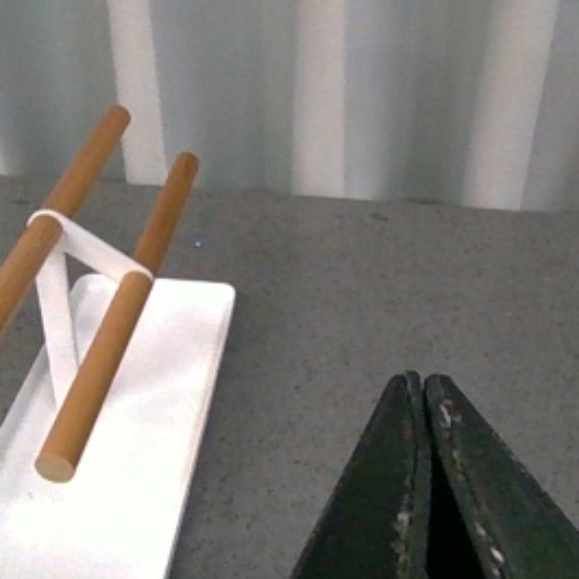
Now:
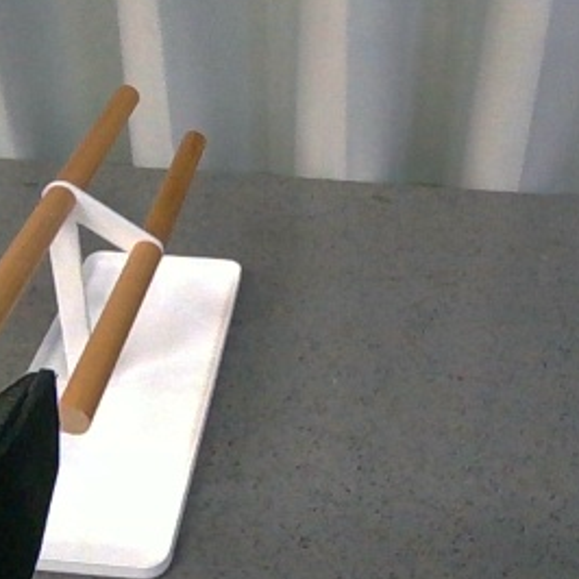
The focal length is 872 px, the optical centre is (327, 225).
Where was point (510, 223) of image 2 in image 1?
[511, 242]
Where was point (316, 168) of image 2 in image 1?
[313, 185]
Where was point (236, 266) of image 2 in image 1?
[230, 290]
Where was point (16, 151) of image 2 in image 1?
[6, 167]
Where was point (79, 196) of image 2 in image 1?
[66, 225]
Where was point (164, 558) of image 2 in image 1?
out of view
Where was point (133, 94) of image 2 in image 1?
[124, 115]
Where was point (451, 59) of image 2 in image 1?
[452, 75]
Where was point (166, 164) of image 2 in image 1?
[160, 182]
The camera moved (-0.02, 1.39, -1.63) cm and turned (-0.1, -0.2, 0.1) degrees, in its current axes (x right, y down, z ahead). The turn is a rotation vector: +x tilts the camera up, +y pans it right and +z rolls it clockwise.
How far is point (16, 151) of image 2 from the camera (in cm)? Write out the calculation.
Match in image 1: (6, 167)
Lens distortion: small
With the camera's turn undone = (6, 167) rotated by (0.1, 0.2, -0.1) degrees = (9, 166)
Disparity in y = 166 - 151 = 15 px
Pixels from centre = 166 - 225 = -59 px
Depth = (focal length * move down - pixels from centre * move ahead) / disparity = (872 * 1.39 - (-59) * (-1.63)) / 15 = (1212.08 - 96.17) / 15 = 1115.91 / 15 = 74.4 cm
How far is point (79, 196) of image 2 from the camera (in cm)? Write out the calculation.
Match in image 1: (66, 225)
Lens distortion: small
With the camera's turn undone = (66, 225) rotated by (0.1, 0.2, -0.1) degrees = (69, 224)
Disparity in y = 224 - 196 = 28 px
Pixels from centre = 224 - 225 = -1 px
Depth = (focal length * move down - pixels from centre * move ahead) / disparity = (872 * 1.39 - (-1) * (-1.63)) / 28 = (1212.08 - 1.63) / 28 = 1210.45 / 28 = 43.2 cm
